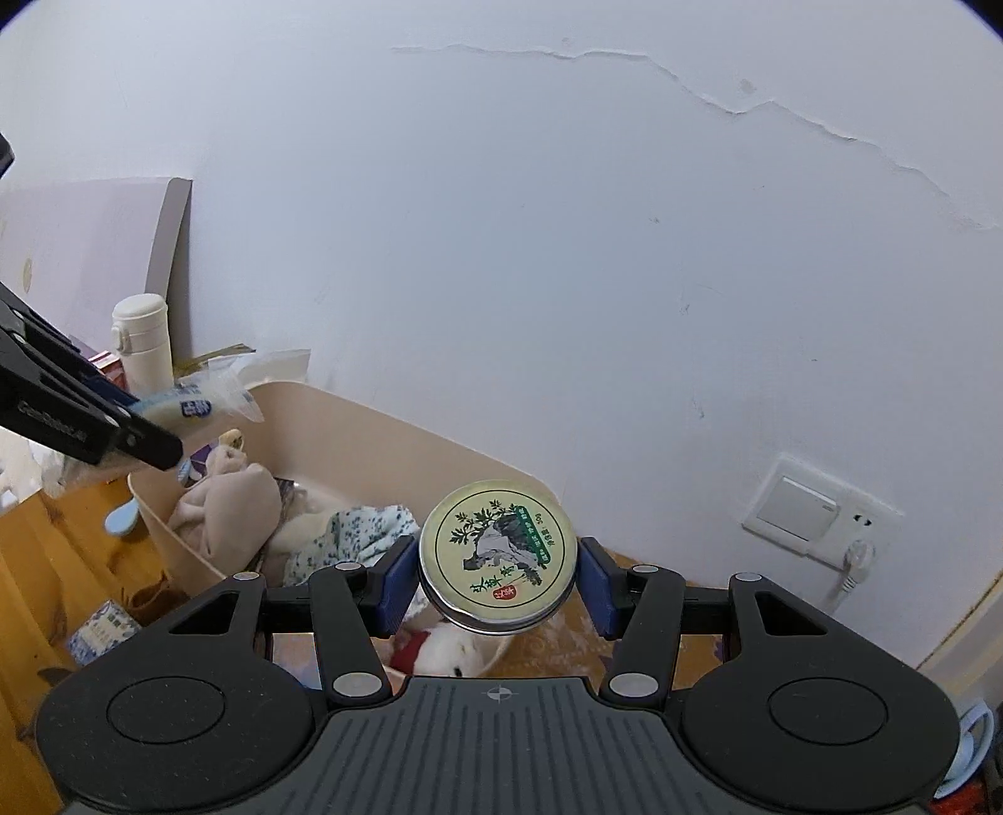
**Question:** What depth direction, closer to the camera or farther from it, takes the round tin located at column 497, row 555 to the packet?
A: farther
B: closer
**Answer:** A

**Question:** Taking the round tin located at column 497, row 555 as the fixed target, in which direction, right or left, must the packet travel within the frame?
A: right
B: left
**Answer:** A

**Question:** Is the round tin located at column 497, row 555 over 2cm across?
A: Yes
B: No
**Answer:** A

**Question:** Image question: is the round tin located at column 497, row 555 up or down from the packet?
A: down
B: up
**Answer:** A

